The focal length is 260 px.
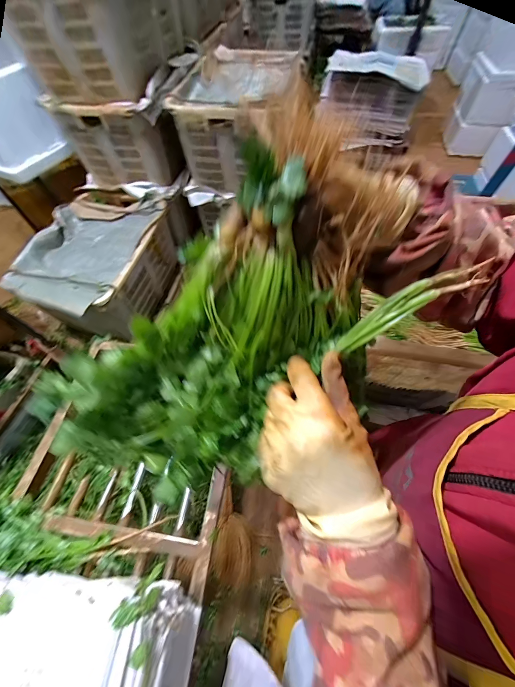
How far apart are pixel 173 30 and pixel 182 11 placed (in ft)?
0.474

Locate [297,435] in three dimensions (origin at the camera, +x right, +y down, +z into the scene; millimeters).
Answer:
(27, 63, 176)

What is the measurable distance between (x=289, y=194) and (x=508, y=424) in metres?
0.248

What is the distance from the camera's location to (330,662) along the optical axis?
17.5 centimetres

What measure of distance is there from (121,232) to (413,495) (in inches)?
58.76

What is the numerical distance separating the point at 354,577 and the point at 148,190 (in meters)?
1.567

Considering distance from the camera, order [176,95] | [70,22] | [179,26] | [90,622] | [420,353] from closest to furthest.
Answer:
[90,622] < [420,353] < [70,22] < [176,95] < [179,26]

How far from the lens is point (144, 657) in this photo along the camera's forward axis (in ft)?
1.013

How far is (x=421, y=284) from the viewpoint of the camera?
0.197 meters

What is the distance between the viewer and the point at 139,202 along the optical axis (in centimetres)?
130.4

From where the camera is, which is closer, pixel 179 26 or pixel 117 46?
pixel 117 46

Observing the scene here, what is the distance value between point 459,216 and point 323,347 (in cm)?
18.2

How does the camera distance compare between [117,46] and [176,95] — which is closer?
[117,46]

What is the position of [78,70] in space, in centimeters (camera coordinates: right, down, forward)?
(-66.1, -100.6, 95.0)

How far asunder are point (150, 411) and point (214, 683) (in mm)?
1271

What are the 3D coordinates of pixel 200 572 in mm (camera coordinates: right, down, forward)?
(-106, 423, 474)

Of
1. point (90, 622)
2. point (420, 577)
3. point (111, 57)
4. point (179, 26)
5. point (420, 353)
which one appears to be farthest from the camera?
point (179, 26)

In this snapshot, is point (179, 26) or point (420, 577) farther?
point (179, 26)

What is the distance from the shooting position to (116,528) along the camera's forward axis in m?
0.513

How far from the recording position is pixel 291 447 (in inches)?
6.92

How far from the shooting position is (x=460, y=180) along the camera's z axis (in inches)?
78.01

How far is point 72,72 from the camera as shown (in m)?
0.962

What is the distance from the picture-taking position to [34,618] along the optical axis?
0.317 meters
